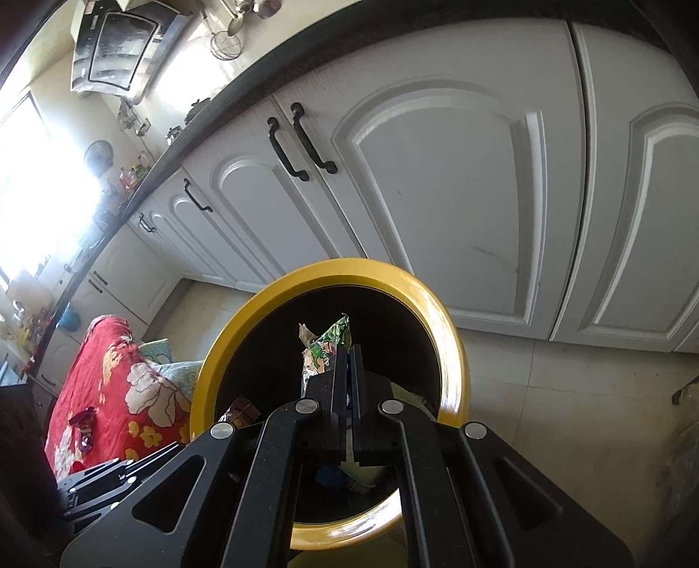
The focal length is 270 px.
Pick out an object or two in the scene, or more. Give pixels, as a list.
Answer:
- small dark wrapper (85,426)

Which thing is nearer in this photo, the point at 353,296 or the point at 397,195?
the point at 353,296

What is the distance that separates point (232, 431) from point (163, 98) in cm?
182.9

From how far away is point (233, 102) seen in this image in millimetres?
323

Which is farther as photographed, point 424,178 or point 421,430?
point 424,178

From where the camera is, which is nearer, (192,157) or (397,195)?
(397,195)

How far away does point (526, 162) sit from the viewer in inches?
9.46

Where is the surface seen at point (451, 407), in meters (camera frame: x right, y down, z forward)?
(0.064, 0.074, 0.144)

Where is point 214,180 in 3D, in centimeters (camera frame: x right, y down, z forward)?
(-31.8, -25.4, 54.9)

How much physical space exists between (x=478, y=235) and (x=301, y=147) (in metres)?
0.307

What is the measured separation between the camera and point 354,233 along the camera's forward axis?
1.646 ft

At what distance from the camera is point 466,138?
25.9cm

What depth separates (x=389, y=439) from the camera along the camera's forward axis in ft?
0.230

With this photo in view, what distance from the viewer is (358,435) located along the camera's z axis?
7.2cm

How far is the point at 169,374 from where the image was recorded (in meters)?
0.246

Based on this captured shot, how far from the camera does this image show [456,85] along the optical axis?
209 millimetres

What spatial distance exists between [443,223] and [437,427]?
361 millimetres

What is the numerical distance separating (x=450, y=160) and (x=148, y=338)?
1987mm
